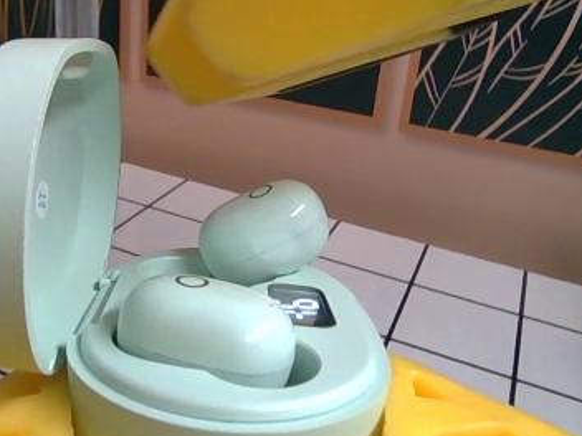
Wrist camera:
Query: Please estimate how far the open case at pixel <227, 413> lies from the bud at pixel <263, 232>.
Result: 0.039 m.
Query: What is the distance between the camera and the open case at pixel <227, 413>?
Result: 0.072 m.
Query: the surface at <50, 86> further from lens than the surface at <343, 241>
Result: No.
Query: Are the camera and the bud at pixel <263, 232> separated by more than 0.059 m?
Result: Yes.
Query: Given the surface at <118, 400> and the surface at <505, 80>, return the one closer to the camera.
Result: The surface at <118, 400>.
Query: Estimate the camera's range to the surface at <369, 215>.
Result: 0.825 m.
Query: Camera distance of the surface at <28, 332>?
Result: 0.076 m.
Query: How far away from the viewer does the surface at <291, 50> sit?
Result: 0.088 m.
